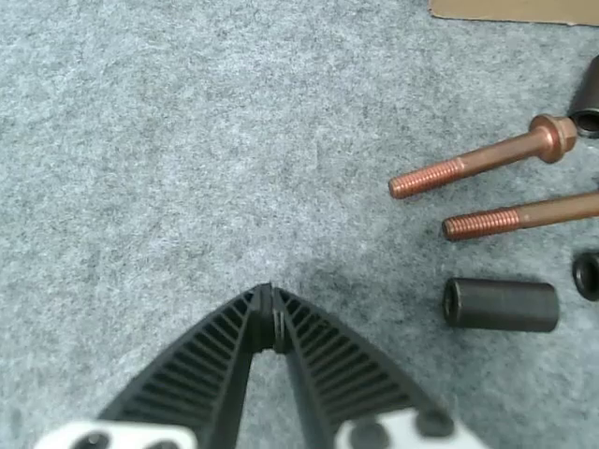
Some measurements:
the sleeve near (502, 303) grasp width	0.7 inches.
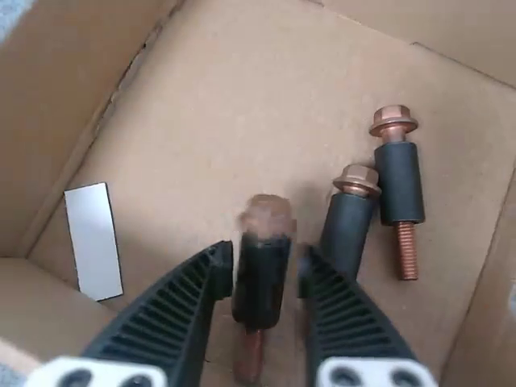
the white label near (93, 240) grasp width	0.7 inches.
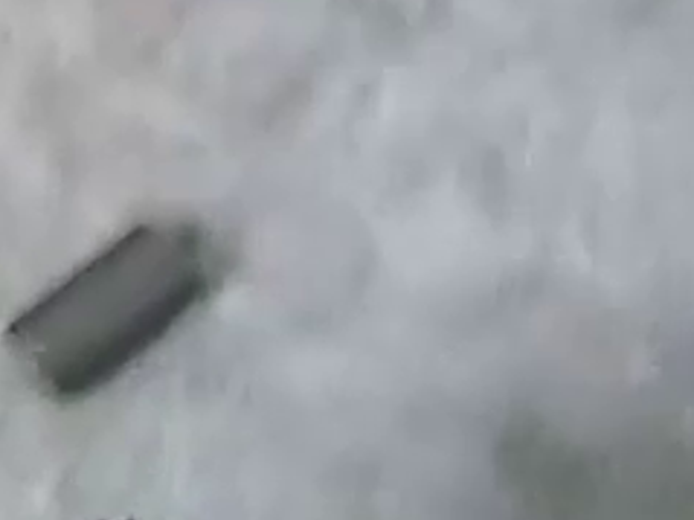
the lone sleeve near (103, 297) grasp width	0.7 inches.
